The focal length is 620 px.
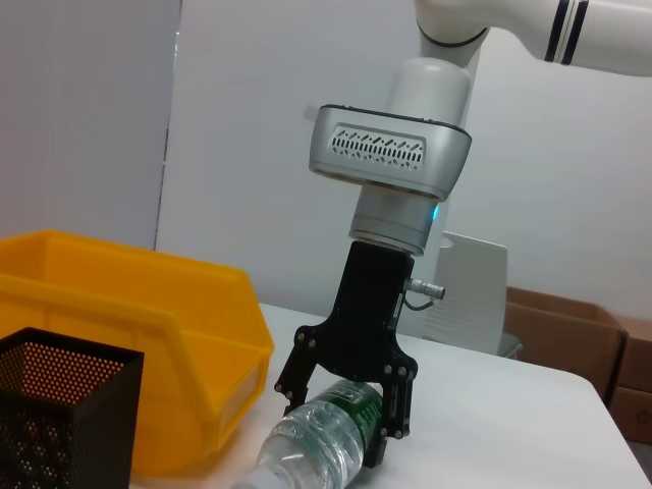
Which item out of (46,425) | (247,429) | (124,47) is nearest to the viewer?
(46,425)

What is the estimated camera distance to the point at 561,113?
2.56 meters

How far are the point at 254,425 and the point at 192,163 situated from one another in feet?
1.51

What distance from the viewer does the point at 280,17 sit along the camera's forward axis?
0.82m

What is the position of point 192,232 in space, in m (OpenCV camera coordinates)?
(-0.183, -0.021, 0.891)

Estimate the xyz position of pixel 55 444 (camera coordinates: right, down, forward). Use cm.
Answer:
(-12.0, 9.0, 28.4)

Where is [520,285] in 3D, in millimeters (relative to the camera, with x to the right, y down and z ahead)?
(878, 169, 2730)

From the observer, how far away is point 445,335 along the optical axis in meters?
1.81

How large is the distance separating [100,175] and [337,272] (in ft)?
1.12

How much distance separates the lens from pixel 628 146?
101.30 inches

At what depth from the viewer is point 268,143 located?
855 millimetres

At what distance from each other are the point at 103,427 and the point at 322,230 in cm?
58.4

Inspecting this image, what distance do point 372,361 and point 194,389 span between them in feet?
0.41

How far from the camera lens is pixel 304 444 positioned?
0.36 metres

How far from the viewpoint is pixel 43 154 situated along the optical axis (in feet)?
2.01

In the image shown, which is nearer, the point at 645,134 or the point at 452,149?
the point at 452,149

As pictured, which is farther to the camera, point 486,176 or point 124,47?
point 486,176

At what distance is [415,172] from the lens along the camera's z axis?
398 millimetres

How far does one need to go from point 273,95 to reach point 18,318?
51.5 cm

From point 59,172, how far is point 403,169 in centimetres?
40.2

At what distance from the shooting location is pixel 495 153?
2.62 metres

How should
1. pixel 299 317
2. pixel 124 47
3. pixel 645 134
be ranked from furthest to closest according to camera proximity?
1. pixel 645 134
2. pixel 299 317
3. pixel 124 47

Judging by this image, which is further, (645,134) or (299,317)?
(645,134)
